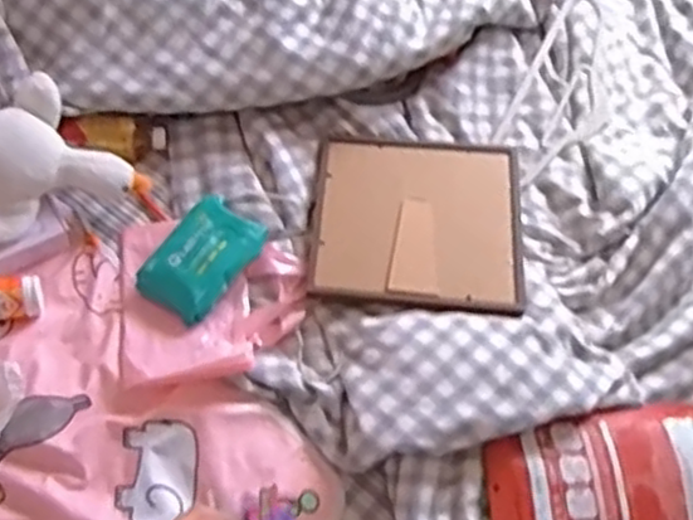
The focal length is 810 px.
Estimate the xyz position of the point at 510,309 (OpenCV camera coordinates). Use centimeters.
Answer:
(19.7, 6.2, 103.8)

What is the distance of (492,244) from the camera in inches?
42.99

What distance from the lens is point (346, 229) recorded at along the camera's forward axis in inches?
43.21

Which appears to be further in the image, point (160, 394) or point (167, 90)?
point (167, 90)

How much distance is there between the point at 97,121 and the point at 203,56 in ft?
0.579

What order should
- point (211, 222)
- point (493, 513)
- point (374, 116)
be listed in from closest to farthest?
point (493, 513) → point (211, 222) → point (374, 116)

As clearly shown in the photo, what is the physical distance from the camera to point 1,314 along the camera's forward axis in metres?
0.976

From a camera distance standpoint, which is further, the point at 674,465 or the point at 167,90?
the point at 167,90

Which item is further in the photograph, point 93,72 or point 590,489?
point 93,72

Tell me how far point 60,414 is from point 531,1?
3.075ft

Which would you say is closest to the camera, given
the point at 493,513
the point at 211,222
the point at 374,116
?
the point at 493,513

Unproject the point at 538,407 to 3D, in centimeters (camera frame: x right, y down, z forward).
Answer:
(21.6, 17.0, 96.4)

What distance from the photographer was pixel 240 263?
1.054 metres

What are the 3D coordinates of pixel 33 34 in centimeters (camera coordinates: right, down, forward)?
(-43.7, -31.5, 108.6)

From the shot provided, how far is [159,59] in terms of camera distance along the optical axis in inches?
43.96

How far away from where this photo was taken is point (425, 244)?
109.1 cm

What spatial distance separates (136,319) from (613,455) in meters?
0.603

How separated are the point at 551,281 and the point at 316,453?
0.395m

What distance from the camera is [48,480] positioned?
2.999 ft

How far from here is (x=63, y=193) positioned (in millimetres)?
1125

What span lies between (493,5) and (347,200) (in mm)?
374

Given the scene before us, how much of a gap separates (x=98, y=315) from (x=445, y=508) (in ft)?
1.611

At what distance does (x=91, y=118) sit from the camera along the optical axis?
110.4cm
